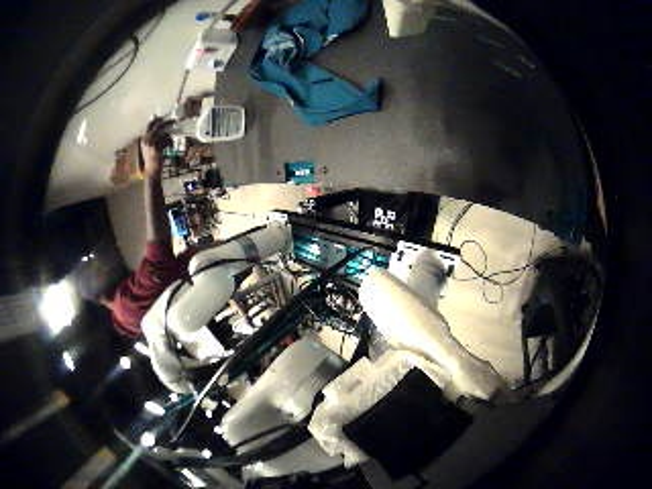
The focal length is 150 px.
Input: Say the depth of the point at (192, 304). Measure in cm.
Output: ~25.0 centimetres
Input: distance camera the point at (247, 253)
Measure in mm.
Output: ~416 millimetres
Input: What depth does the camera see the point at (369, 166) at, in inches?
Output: ~8.4 inches
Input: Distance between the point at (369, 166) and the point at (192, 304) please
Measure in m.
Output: ~0.434 metres
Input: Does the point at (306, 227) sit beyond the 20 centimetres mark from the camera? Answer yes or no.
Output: Yes
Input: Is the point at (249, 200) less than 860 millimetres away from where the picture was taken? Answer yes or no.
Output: No
